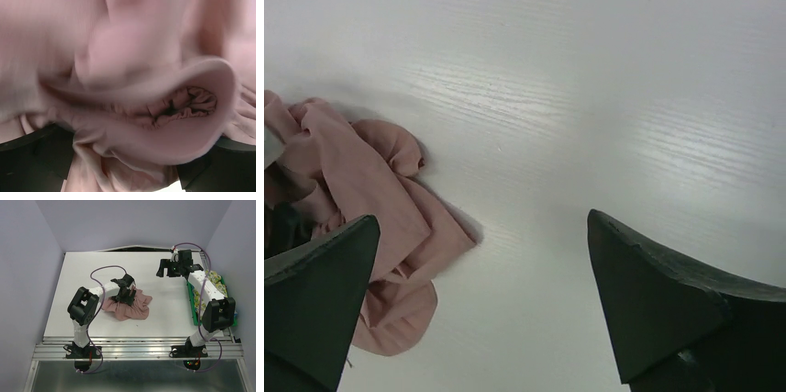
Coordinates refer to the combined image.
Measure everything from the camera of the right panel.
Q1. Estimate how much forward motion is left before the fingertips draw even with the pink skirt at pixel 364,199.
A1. Something like 107 mm.

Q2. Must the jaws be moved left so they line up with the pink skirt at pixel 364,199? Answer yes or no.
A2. yes

